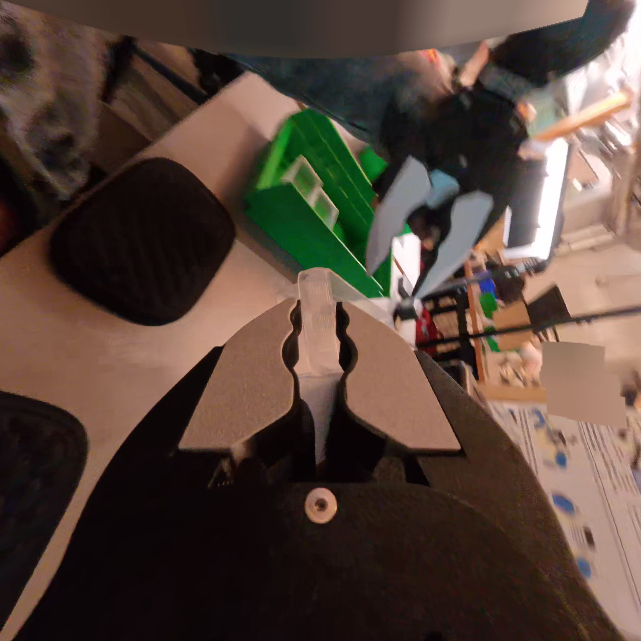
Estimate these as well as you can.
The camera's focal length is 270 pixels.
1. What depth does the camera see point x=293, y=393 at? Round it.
around 8 cm
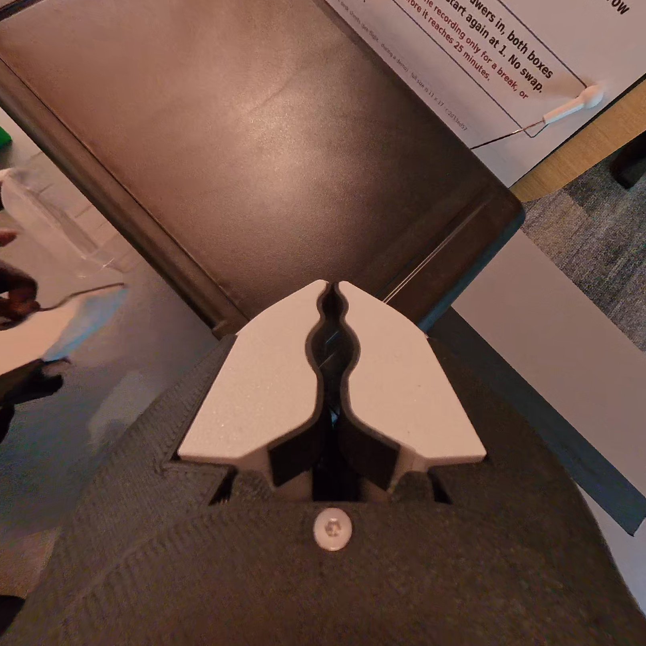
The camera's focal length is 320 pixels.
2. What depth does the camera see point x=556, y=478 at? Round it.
around 6 cm
